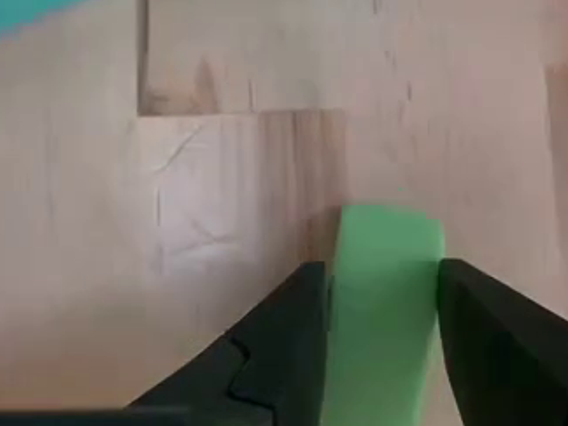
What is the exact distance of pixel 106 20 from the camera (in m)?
0.13

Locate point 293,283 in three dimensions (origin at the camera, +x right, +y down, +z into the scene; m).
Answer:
(0.002, 0.011, 0.095)

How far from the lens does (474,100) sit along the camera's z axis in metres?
0.12

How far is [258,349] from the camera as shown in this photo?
0.235ft

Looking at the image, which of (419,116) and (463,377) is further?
(419,116)

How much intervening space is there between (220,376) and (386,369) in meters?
0.05

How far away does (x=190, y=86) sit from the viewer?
4.91 inches

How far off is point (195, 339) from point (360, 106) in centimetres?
6.0

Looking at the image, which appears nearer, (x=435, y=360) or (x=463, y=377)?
(x=463, y=377)

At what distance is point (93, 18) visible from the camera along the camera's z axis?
12.7cm

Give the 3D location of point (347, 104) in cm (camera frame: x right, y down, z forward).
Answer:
(1.4, -2.4, 12.3)

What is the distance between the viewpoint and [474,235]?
0.12 metres

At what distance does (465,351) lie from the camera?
0.289 feet

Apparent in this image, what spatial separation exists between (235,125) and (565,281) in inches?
3.10

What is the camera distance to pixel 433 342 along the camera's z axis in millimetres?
112

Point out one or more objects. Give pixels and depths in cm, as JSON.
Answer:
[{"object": "green block", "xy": [377, 328], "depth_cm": 11.0}]
